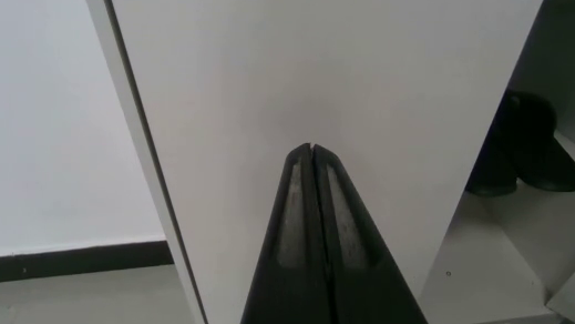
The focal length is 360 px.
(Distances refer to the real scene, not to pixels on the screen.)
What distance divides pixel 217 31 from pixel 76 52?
36.9cm

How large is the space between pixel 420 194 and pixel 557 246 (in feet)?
1.177

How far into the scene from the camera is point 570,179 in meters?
0.394

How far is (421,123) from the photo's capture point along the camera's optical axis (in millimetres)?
248

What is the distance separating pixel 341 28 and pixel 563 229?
19.00 inches

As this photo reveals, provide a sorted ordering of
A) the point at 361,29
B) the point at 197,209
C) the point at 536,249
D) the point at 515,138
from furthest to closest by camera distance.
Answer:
the point at 536,249 → the point at 515,138 → the point at 197,209 → the point at 361,29

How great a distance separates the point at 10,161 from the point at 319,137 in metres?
0.548

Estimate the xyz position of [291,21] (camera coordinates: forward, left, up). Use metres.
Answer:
(0.194, -0.002, 0.074)

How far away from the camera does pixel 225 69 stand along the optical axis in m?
0.204

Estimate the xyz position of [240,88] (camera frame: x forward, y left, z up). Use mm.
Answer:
(212, 27, 42)

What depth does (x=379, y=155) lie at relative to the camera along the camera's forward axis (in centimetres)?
26.1

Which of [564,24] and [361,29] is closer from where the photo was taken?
[361,29]

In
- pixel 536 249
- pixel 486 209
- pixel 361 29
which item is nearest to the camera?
pixel 361 29

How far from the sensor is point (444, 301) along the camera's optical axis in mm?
529

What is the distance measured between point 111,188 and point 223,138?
0.463m

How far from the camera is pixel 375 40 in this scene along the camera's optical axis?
20.8cm

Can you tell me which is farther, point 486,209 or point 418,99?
point 486,209

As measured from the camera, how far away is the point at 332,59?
0.211m

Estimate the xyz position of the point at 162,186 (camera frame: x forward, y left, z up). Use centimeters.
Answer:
(24.4, 8.5, -1.7)

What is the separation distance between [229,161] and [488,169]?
1.011 ft

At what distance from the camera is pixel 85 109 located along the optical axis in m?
0.515

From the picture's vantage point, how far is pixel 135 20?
0.183 meters
